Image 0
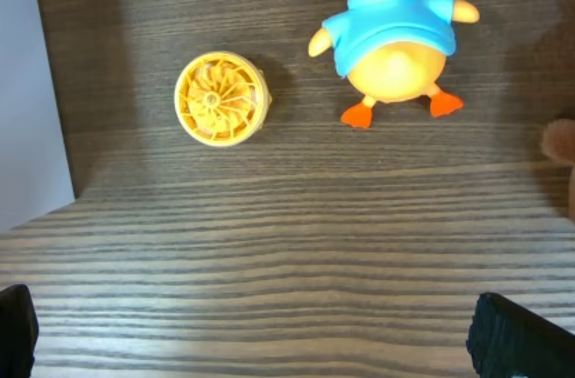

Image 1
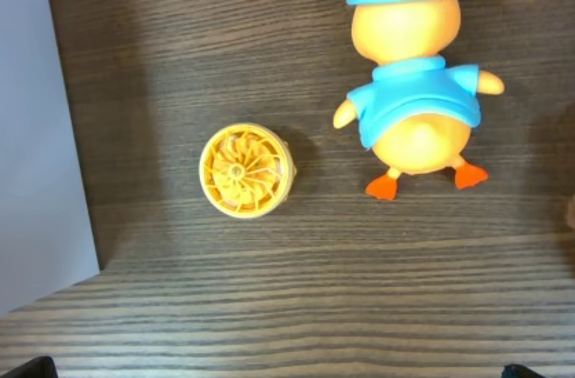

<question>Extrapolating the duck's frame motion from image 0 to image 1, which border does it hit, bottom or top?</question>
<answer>Bottom</answer>
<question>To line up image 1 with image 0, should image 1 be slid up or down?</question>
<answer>Up</answer>
